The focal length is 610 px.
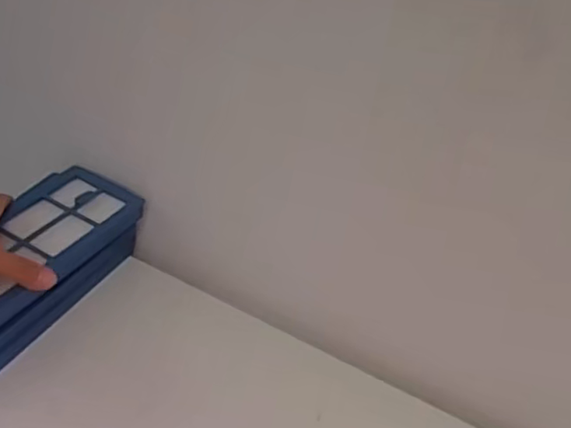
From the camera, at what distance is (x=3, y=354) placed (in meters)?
0.473

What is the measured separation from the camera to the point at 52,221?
52.0cm

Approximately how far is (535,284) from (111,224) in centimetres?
34.2

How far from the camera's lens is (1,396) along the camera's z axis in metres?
0.473

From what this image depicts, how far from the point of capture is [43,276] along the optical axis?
0.450m

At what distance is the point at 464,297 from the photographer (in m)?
0.442

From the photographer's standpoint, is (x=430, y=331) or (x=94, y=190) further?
(x=94, y=190)

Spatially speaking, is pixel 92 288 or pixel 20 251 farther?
pixel 92 288

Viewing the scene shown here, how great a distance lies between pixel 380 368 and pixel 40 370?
279 mm

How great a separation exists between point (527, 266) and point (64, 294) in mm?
365

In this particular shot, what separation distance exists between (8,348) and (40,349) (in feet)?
0.102

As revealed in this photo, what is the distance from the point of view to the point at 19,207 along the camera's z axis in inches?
20.77

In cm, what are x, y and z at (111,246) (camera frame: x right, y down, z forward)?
(-16.0, 3.0, 55.5)

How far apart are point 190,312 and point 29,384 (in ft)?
0.476

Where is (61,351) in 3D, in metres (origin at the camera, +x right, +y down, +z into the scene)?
(-0.190, 0.117, 0.506)

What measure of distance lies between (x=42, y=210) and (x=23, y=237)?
4.5 centimetres

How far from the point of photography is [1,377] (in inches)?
18.80

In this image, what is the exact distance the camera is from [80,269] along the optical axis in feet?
1.712

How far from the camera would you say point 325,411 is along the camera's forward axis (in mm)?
492

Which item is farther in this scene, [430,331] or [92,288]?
[92,288]

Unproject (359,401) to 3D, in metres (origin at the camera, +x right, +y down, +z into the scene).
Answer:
(0.058, 0.151, 0.489)
